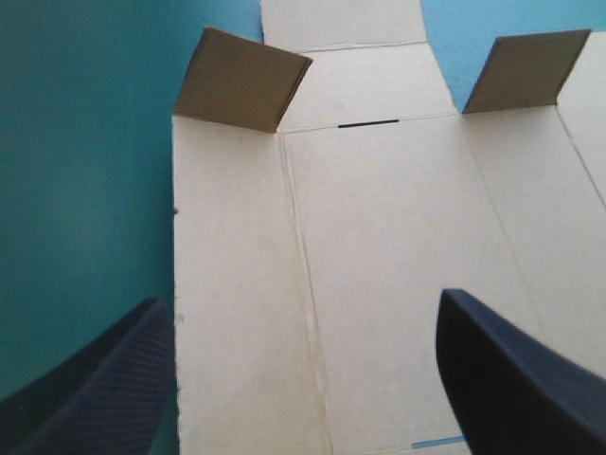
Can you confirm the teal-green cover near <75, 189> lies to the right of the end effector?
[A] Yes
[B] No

B

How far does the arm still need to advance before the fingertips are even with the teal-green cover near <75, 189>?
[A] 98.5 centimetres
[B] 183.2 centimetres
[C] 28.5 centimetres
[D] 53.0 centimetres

C

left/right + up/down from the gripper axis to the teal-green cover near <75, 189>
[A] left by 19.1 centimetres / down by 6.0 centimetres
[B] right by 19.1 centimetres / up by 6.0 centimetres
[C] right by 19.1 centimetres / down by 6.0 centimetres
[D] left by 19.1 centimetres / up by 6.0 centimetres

A

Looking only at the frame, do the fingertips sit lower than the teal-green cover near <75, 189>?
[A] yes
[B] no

A

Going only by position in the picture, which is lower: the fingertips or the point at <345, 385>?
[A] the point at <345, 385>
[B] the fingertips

A

